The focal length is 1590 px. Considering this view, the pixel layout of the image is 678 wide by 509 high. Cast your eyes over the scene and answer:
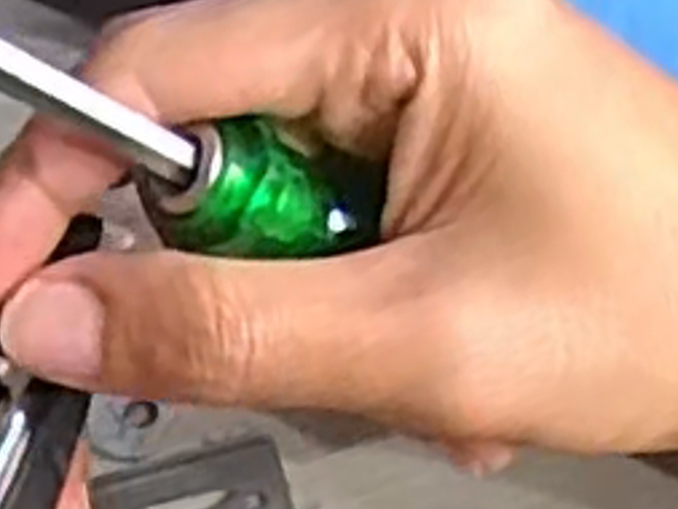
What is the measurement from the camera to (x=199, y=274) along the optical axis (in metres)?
0.236

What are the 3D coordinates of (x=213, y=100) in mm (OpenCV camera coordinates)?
(-19, -23, 237)

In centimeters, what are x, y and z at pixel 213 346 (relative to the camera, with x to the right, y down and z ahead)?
(-1.8, 1.4, 23.2)

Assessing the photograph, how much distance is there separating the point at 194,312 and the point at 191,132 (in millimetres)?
27

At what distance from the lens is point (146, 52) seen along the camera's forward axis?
0.234 metres

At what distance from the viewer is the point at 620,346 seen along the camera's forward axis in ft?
0.776

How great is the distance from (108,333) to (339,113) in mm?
48

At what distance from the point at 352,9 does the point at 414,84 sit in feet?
0.046

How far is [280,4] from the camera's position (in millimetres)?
234

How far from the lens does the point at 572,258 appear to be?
9.19 inches

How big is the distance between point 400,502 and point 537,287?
0.089m

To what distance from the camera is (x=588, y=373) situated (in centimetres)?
23.7

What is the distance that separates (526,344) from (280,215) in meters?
0.042

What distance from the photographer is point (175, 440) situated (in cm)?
31.6

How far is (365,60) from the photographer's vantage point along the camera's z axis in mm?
233

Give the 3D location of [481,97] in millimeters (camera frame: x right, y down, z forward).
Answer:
(21, -23, 235)

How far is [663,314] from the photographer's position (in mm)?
237

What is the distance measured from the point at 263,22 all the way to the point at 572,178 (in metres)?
0.051
